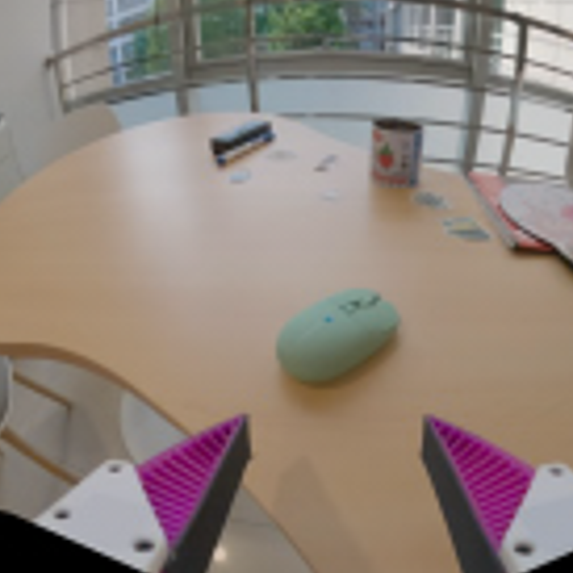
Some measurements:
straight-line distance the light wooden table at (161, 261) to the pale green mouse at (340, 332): 23.2 centimeters
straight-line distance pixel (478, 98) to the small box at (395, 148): 147.6 centimeters
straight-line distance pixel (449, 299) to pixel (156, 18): 204.2 centimeters
